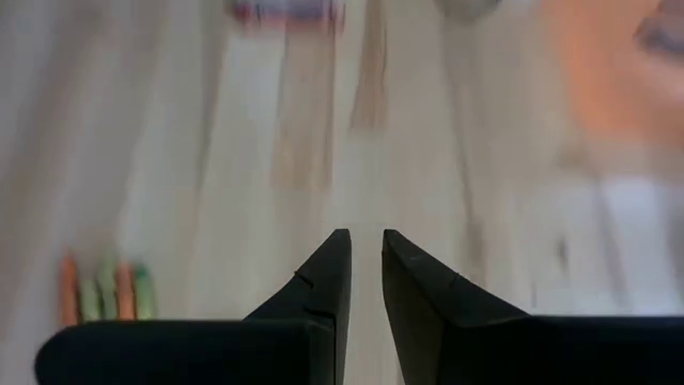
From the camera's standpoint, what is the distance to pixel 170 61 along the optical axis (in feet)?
0.849

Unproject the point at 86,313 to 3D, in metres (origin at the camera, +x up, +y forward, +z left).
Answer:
(-0.069, 0.193, 0.142)

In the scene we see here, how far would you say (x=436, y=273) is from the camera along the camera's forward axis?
7.7 centimetres

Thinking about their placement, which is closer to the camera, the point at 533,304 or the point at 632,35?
the point at 533,304

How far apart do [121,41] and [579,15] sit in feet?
1.346

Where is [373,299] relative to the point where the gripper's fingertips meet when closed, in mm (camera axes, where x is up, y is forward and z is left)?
(-51, 114, -11)

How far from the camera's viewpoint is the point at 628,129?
0.980 feet

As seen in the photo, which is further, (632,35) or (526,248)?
(632,35)

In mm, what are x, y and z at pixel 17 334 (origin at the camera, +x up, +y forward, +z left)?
(-79, 191, 178)

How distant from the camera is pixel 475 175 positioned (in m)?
0.263

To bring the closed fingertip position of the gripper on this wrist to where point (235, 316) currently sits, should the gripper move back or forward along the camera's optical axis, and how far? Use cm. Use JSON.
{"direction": "forward", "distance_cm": 10.0}

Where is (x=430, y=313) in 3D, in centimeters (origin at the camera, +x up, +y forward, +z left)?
(-2.4, 6.9, -1.8)

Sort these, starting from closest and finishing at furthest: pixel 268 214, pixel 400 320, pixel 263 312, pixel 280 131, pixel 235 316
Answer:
pixel 263 312, pixel 400 320, pixel 235 316, pixel 268 214, pixel 280 131

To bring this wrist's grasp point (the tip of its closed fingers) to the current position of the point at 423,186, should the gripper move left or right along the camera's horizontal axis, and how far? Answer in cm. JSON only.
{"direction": "right", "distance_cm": 5.0}

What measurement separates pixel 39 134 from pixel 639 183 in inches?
17.64

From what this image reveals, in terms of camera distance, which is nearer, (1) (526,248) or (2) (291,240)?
(2) (291,240)

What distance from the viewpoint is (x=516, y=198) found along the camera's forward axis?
0.262 m

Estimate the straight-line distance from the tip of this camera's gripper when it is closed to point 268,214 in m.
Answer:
0.136

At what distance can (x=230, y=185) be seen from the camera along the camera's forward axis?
0.770ft

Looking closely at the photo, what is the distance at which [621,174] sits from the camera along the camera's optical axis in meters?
0.282

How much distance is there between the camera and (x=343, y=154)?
25.4 cm

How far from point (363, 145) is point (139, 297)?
6.86 inches

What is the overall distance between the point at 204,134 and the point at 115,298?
11.6 cm

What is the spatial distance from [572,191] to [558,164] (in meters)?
0.024

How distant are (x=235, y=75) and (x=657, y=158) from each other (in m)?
0.355

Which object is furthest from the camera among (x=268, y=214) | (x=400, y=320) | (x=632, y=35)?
(x=632, y=35)

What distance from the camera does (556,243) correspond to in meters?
0.254
